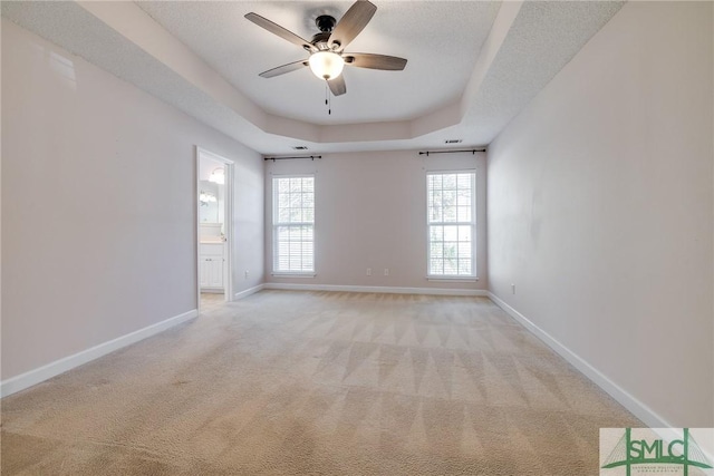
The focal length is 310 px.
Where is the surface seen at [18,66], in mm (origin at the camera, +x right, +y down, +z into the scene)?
(-2342, -1188, 2117)

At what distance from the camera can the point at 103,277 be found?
2.71 metres

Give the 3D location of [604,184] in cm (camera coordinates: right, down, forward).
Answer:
(167, -36, 207)

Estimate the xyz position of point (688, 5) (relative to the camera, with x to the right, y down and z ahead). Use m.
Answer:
(1.56, -1.10, 1.44)

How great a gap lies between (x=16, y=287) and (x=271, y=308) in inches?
103

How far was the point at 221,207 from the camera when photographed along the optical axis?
6.28 m

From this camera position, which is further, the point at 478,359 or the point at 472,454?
the point at 478,359

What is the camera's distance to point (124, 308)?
2926 mm

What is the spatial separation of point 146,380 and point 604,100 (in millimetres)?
3743

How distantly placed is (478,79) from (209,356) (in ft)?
12.0

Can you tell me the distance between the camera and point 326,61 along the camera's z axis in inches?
94.2

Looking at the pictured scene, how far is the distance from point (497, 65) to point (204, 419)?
3.39 m

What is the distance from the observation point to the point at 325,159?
5.73m

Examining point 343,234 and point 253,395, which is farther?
point 343,234

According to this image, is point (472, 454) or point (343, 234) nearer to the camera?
point (472, 454)

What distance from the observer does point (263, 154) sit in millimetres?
5809

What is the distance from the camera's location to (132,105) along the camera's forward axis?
303 centimetres

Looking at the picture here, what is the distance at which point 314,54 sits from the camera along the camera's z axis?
2406 millimetres

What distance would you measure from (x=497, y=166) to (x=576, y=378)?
125 inches

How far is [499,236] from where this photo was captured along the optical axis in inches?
177

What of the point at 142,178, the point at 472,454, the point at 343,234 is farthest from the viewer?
the point at 343,234

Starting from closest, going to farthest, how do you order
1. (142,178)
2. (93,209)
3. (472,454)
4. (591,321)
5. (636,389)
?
(472,454)
(636,389)
(591,321)
(93,209)
(142,178)

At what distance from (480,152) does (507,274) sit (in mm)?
2268
